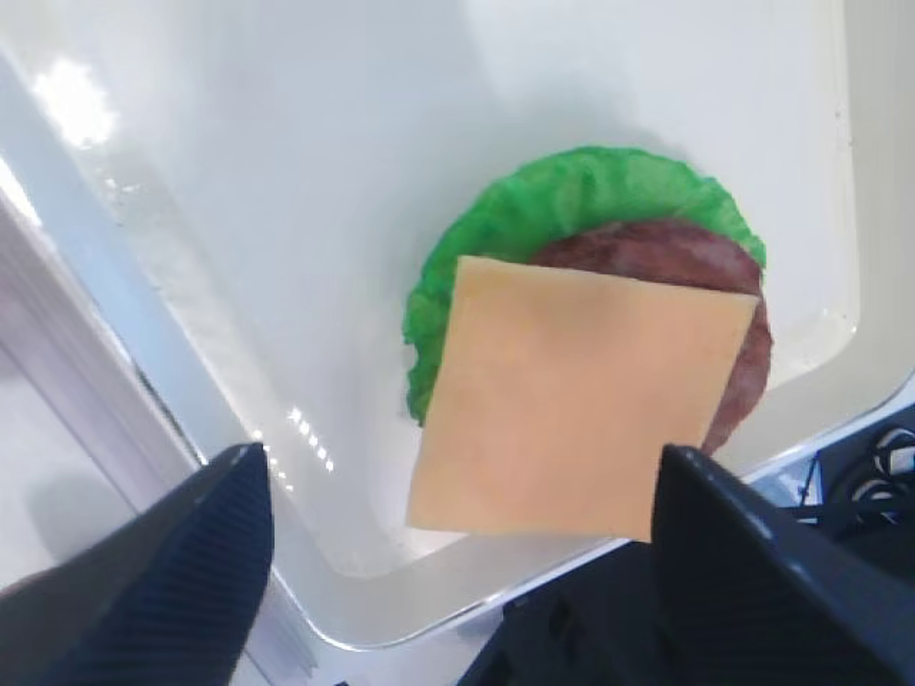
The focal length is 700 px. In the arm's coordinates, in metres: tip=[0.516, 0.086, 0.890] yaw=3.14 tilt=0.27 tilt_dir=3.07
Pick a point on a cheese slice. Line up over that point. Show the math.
Cheese slice: pixel (574, 372)
Spot straight below the gripper: (366, 274)
Error right in the picture ≈ 0.046 m
Error up in the picture ≈ -0.013 m
Picture right, in the arm's axes = (cos(yaw), sin(yaw)) = (cos(3.14), sin(3.14)) = (-1.000, 0.002)
Picture up, in the arm's axes = (-sin(yaw), cos(yaw)) = (-0.002, -1.000)
Move = error right × picture right + error up × picture up = 0.046 × (-1.000, 0.002) + (-0.013) × (-0.002, -1.000) = (-0.046, 0.013) m
Goal = tip + move = (0.516, 0.086) + (-0.046, 0.013) = (0.470, 0.099) m
Distance to move = √((-0.046)² + 0.013²) = 0.048 m
Lined up to begin with (within 0.02 m)? 0.048 ≥ 0.02, so no
